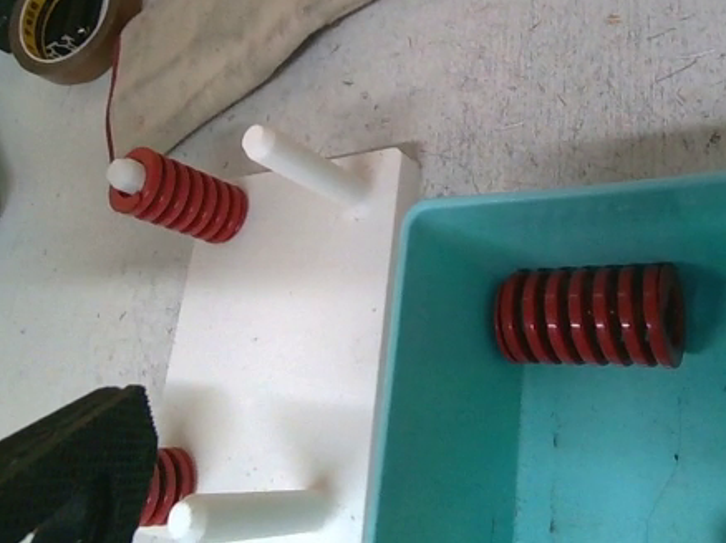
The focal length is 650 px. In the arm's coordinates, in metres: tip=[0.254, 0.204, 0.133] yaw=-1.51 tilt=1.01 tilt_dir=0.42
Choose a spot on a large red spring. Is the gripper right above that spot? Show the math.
Large red spring: at (612, 315)
Going straight down, the gripper lands at: (648, 453)
Error right in the picture ~ 0.001 m
Error up in the picture ~ 0.035 m
Picture right, in the arm's axes = (cos(yaw), sin(yaw)) = (cos(-1.51), sin(-1.51)) = (0.061, -0.998)
Picture up, in the arm's axes = (-sin(yaw), cos(yaw)) = (0.998, 0.061)
Move = error right * picture right + error up * picture up = 0.001 * (0.061, -0.998) + 0.035 * (0.998, 0.061) = (0.035, 0.001) m
New position = tip + move = (0.254, 0.204) + (0.035, 0.001) = (0.289, 0.205) m
Length of the move = sqrt(0.035**2 + 0.001**2) = 0.035 m
Lined up (within 0.02 m)? 0.035 >= 0.02, so no
